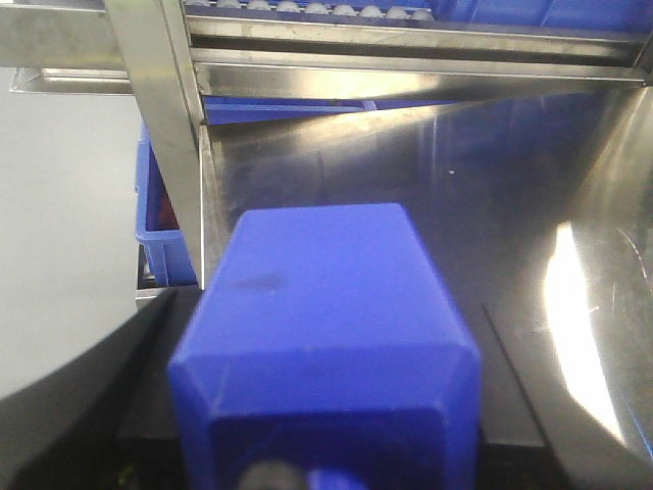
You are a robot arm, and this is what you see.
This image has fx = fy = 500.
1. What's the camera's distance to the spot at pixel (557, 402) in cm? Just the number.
7.8
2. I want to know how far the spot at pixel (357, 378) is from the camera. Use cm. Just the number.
6.8
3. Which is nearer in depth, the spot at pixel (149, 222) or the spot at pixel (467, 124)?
spot at pixel (467, 124)
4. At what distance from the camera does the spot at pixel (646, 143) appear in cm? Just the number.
55.6
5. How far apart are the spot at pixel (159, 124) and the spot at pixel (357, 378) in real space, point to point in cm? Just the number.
50.6
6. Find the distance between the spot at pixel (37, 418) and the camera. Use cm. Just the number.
6.7
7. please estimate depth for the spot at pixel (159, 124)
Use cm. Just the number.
52.9
